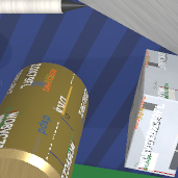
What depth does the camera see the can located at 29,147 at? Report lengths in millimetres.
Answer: 290
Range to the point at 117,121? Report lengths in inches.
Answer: 16.1
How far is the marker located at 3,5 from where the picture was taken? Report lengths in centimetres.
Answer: 35.6
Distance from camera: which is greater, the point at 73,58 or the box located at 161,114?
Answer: point at 73,58
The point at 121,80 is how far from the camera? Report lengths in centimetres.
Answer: 38.7
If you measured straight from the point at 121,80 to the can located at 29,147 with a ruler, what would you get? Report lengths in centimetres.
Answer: 12.4
